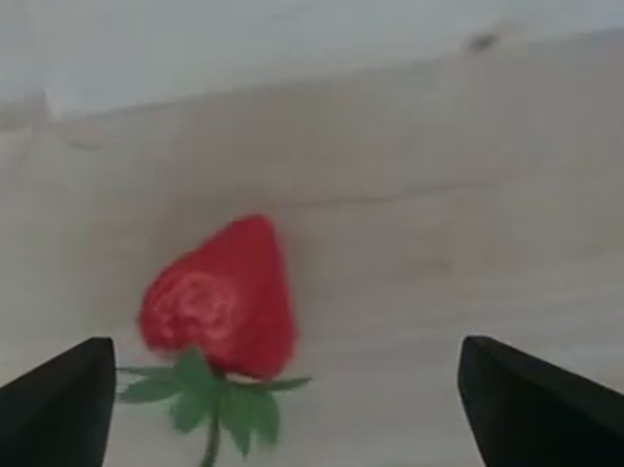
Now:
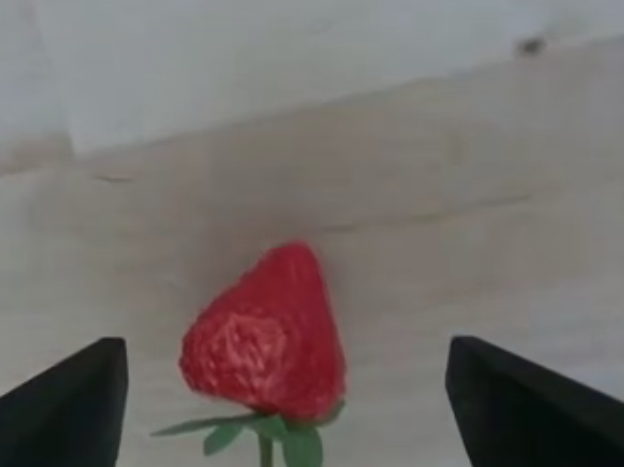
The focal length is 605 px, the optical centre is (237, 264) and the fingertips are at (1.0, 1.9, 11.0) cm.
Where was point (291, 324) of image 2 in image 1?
[247, 288]
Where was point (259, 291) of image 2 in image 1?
[218, 258]
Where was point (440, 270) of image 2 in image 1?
[393, 249]
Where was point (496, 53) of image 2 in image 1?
[450, 46]
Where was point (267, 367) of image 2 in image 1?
[218, 321]
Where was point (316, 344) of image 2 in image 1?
[270, 307]
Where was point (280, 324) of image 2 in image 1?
[235, 285]
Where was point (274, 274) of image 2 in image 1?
[234, 244]
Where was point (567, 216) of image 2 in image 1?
[512, 204]
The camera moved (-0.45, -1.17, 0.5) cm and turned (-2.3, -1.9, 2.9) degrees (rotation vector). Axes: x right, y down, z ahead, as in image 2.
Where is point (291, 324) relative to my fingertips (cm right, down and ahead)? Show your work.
Match in image 1: (247, 288)
Lens distortion: small
Without the rotation = (247, 288) rotated by (2.3, 1.9, -2.9) degrees = (268, 263)
Disparity in y = 263 - 324 = -61 px
Pixels from centre = 263 - 264 = -1 px
Depth = (focal length * move down - pixels from centre * move ahead) / disparity = (605 * (-1.17) - (-1) * 0.5) / (-61) = (-707.85 - (-0.5)) / (-61) = -707.35 / (-61) = 11.6 cm
Right of the camera = (x - centre x) * depth / focal length = (291 - 237) * 11.6 / 605 = 1.0 cm
Down from the camera = (y - centre y) * depth / focal length = (324 - 264) * 11.6 / 605 = 1.2 cm
From the fingertips = (right, down, depth) - fingertips = (1.0, 1.2, 11.6) - (1.0, 1.9, 11.0) = (0.0, -0.7, 0.6) cm
Between the fingers? maybe
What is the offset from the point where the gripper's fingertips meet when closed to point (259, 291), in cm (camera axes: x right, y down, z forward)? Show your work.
Match in image 1: (218, 258)
Lens distortion: small
Without the rotation = (218, 258) rotated by (2.3, 1.9, -2.9) degrees = (237, 234)
Disparity in y = 234 - 291 = -57 px
Pixels from centre = 234 - 264 = -30 px
Depth = (focal length * move down - pixels from centre * move ahead) / disparity = (605 * (-1.17) - (-30) * 0.5) / (-57) = (-707.85 - (-15)) / (-57) = -692.85 / (-57) = 12.2 cm
Right of the camera = (x - centre x) * depth / focal length = (259 - 237) * 12.2 / 605 = 0.4 cm
Down from the camera = (y - centre y) * depth / focal length = (291 - 264) * 12.2 / 605 = 0.5 cm
From the fingertips = (right, down, depth) - fingertips = (0.4, 0.5, 12.2) - (1.0, 1.9, 11.0) = (-0.6, -1.4, 1.2) cm
Between the fingers? no
